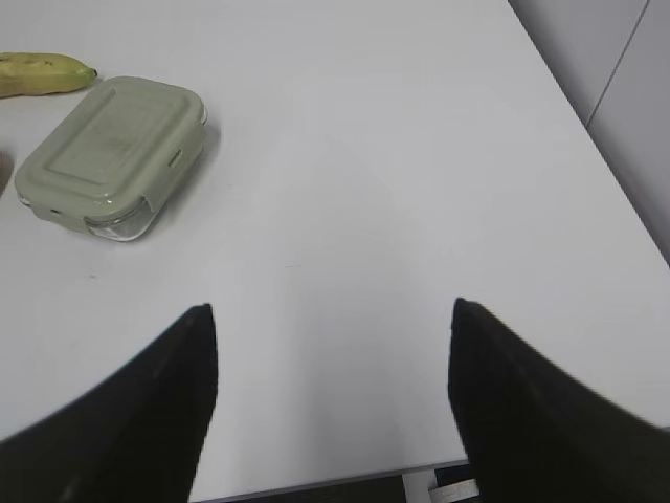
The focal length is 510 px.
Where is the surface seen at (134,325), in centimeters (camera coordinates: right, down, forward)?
(-14.4, 6.6, 36.6)

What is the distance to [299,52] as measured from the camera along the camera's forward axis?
1.787ft

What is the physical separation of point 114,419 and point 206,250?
0.335 metres

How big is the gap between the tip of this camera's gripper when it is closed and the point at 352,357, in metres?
0.239

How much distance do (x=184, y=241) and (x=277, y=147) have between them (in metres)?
0.123

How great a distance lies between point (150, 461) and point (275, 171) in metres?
0.380

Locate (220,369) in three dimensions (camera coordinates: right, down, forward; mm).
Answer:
(-79, 92, 347)

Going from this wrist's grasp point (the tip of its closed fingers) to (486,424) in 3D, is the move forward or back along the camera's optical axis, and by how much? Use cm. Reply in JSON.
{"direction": "back", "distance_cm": 2.3}

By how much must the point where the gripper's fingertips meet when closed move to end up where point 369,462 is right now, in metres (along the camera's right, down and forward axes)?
(0.020, 0.115, 0.194)

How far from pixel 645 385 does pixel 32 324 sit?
421 mm

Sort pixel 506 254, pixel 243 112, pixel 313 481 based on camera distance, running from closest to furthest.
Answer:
pixel 313 481
pixel 506 254
pixel 243 112

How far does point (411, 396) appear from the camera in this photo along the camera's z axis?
13.27 inches

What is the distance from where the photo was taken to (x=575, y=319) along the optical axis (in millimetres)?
369

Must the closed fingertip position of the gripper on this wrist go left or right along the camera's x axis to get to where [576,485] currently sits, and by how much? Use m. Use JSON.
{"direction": "right", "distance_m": 0.031}

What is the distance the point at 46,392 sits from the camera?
1.109 ft

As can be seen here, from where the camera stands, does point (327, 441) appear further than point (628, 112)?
No

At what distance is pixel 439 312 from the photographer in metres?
0.371

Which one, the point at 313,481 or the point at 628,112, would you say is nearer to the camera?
the point at 313,481

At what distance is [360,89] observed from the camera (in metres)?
0.511

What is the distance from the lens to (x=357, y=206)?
427 mm

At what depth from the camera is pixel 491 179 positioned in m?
0.443

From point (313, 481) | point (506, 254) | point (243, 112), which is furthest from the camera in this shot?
point (243, 112)

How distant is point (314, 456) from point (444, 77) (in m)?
0.379

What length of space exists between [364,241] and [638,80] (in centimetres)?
26.9

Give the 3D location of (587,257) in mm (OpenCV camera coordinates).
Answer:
(193, 19, 399)

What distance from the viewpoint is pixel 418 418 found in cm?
32.9

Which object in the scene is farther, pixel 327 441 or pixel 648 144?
pixel 648 144
